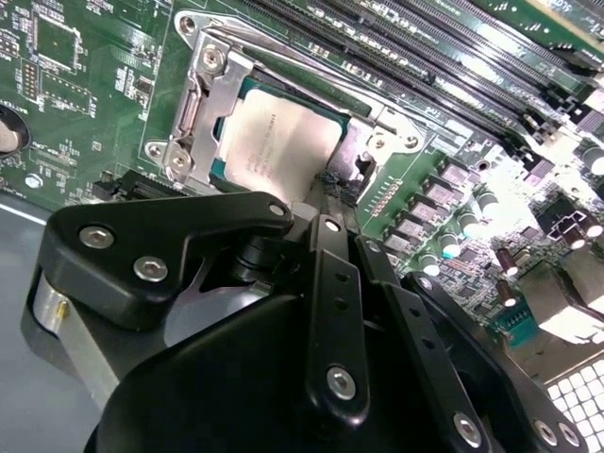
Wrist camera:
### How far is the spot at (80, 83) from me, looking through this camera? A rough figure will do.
15 centimeters

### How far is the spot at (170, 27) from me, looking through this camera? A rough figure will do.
13 centimeters

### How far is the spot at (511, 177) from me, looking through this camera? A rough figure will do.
15 centimeters

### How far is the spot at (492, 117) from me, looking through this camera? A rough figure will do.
14 centimeters

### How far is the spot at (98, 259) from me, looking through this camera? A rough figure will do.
7 centimeters

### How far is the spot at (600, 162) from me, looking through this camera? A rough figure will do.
14 centimeters

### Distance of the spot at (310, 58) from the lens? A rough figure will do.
13 centimeters

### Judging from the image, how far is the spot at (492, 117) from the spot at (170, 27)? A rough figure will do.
12 centimeters

